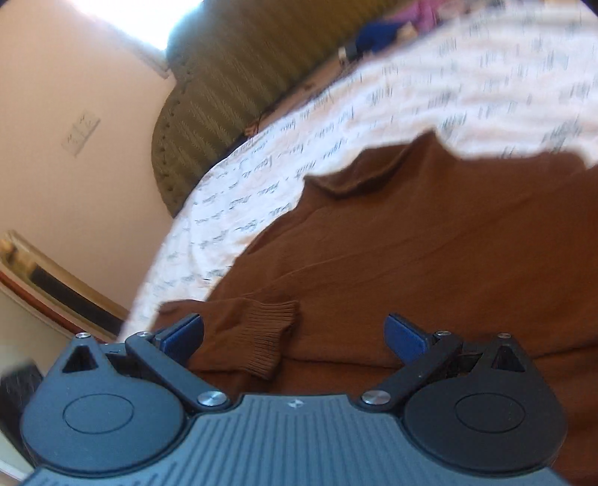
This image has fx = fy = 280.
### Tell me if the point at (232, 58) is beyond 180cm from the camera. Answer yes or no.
no

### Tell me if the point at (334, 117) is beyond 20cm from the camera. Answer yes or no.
yes

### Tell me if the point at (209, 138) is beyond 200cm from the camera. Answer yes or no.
no

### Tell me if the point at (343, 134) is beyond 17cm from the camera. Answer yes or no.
yes

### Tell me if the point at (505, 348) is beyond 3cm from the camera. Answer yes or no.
yes

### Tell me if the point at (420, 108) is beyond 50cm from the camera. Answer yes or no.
no

